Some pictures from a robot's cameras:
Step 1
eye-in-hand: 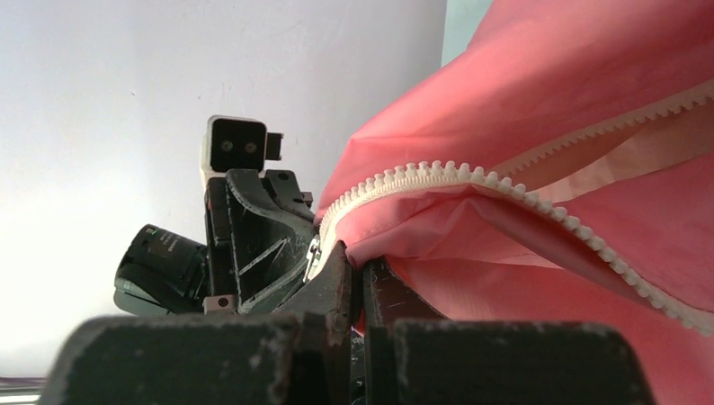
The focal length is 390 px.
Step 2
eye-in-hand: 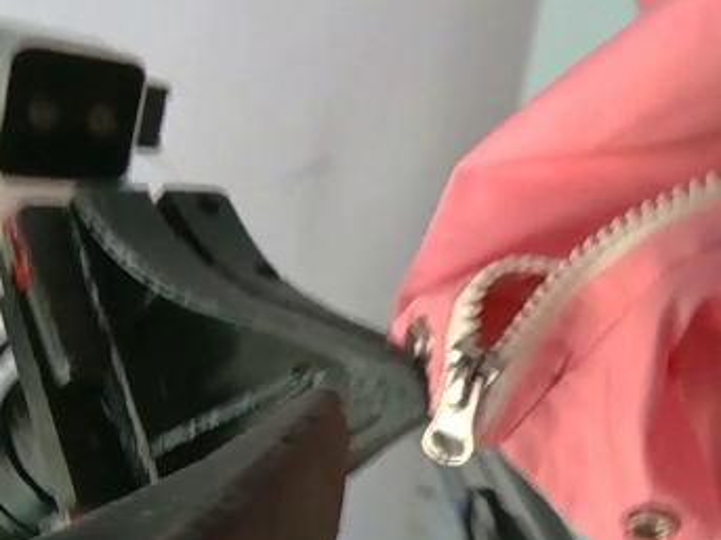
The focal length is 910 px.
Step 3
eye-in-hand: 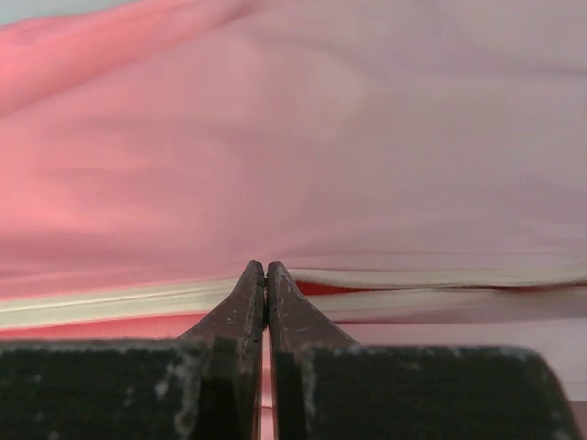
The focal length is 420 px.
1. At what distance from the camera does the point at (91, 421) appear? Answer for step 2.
I'd estimate 25.6 cm.
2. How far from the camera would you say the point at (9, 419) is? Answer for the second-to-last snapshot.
Roughly 28.9 cm from the viewpoint.
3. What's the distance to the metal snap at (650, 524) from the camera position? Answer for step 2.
Approximately 17.4 cm.
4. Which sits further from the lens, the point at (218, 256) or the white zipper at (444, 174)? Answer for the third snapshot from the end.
The point at (218, 256), it's more distant.
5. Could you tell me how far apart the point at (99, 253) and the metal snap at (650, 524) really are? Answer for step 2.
That's roughly 16.4 cm.
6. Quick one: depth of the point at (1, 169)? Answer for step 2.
Close to 28.5 cm.
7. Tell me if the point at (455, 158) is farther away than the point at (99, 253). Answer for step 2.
yes
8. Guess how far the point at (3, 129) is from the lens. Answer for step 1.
I'd estimate 58.2 cm.
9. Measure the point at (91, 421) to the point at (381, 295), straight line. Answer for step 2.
Around 43.4 cm.
